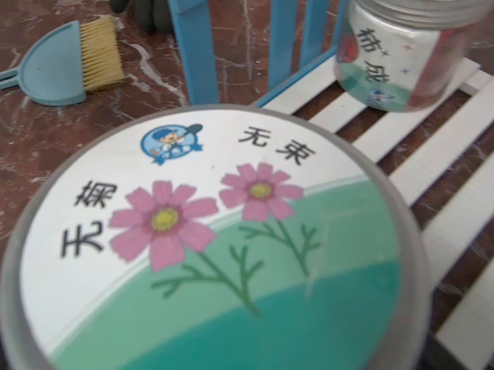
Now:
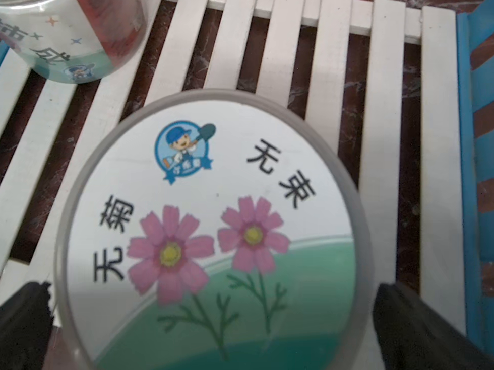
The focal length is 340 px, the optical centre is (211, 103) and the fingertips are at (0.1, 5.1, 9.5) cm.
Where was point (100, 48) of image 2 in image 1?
[412, 87]
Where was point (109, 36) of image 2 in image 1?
[423, 83]
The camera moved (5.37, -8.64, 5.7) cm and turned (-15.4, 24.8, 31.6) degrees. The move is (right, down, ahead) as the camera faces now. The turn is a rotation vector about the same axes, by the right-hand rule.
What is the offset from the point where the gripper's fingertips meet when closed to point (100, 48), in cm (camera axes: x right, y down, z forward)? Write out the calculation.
In image 1: (412, 87)
Lens distortion: small
Without the rotation = (412, 87) rotated by (15.4, -24.8, -31.6) degrees = (201, -58)
Shift in y = -58 − 48 = -106 px
Pixels from centre = -58 − 103 = -161 px
Depth = (focal length × move down − pixels from centre × move ahead) / shift = (340 × (-8.64) − (-161) × 5.7) / (-106) = (-2937.6 − (-917.7)) / (-106) = -2019.9 / (-106) = 19.1 cm
Right of the camera ≈ -6.3 cm
Down from the camera ≈ -2.9 cm
From the fingertips = (right, down, depth) − fingertips = (-6.3, -2.9, 19.1) − (0.1, 5.1, 9.5) = (-6.4, -8.0, 9.6) cm
Between the fingers? no
